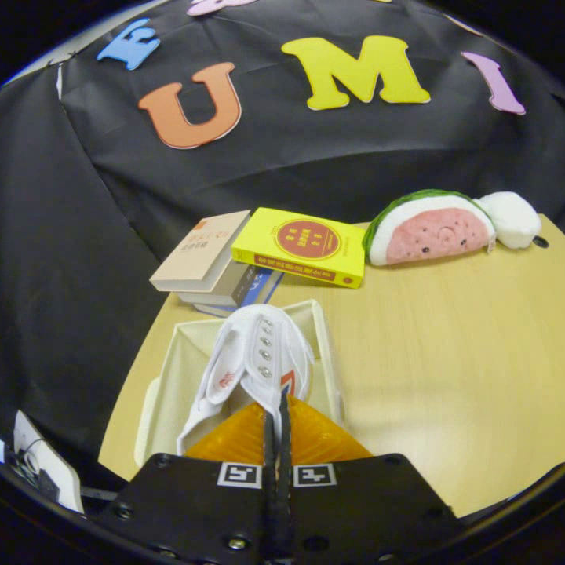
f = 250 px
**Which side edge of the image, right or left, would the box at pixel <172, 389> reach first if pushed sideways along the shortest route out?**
left

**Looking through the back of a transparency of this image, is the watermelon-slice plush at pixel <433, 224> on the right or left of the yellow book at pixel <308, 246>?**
left

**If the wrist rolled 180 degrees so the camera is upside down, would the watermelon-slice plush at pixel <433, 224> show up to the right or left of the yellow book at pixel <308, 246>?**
left

